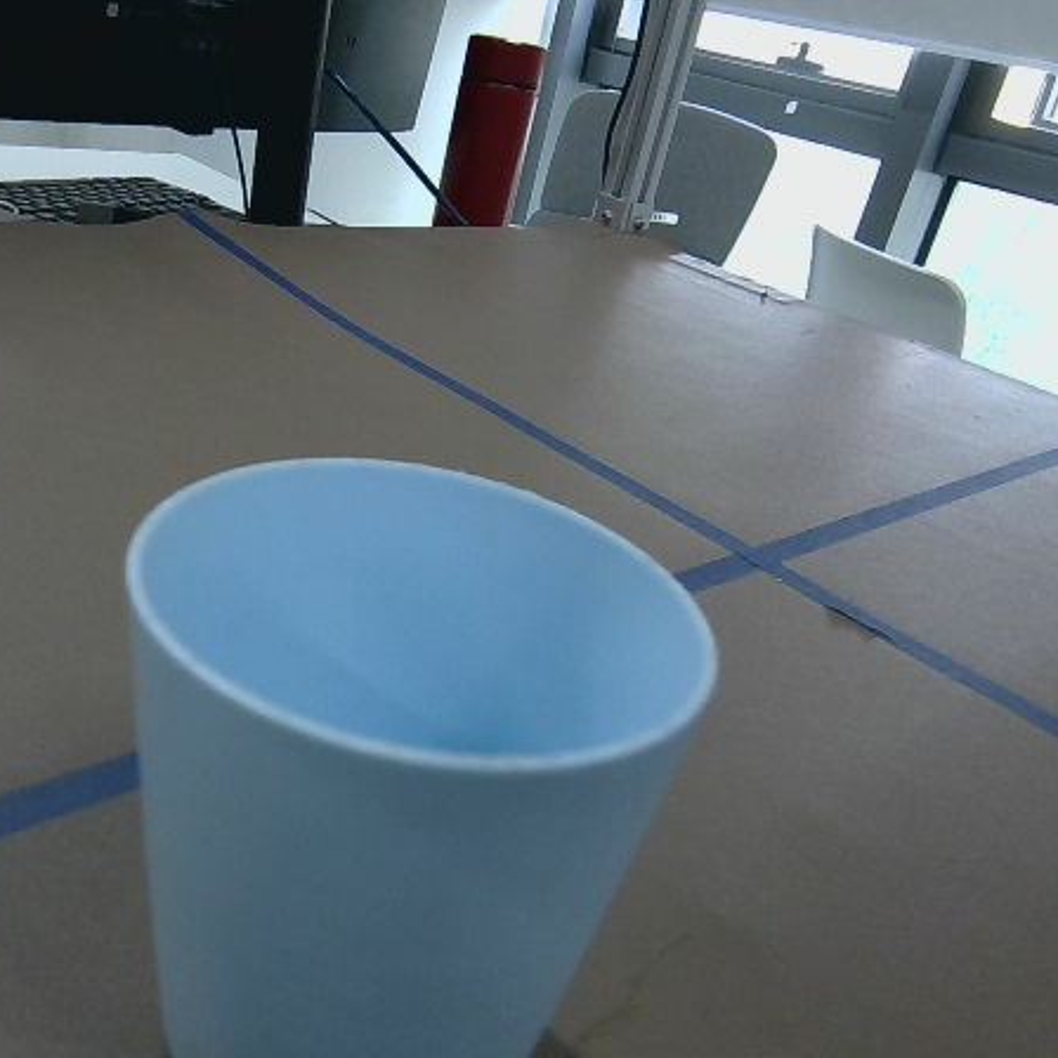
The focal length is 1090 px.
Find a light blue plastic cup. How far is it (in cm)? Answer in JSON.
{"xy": [423, 690], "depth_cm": 18.7}
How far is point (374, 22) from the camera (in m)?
0.870
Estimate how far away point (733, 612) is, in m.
0.333
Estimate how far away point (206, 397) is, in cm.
41.0
